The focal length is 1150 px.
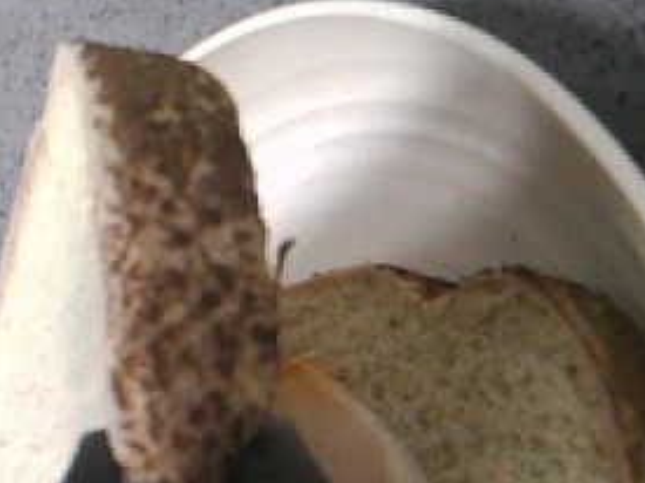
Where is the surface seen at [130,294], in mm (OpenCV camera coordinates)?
(-16, 4, 96)

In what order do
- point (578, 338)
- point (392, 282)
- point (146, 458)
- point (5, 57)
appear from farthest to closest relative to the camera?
point (5, 57) → point (392, 282) → point (578, 338) → point (146, 458)

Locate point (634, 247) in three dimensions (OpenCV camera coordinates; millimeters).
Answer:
(39, 1, 155)

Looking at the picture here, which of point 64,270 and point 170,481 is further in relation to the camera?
point 64,270

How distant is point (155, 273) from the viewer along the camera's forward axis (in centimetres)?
9.7

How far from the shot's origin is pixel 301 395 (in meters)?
0.18

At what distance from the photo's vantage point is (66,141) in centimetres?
11.7

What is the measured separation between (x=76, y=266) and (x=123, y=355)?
42mm

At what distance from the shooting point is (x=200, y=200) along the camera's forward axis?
10.1cm

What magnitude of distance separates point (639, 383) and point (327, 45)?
0.274 ft

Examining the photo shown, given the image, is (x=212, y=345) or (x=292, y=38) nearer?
(x=212, y=345)

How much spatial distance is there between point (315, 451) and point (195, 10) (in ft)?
0.47

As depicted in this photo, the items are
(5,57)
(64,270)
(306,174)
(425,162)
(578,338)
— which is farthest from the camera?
(5,57)

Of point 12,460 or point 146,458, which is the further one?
point 12,460

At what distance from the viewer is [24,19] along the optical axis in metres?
0.35

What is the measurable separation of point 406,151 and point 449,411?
5.4 cm

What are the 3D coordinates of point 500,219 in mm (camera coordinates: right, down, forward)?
(28, -4, 192)

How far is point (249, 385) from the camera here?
0.325ft

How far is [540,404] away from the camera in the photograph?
16.4 cm

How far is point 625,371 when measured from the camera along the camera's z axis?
157 mm

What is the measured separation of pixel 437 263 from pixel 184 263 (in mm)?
111

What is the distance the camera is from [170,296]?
97mm

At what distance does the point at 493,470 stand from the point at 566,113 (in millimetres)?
50
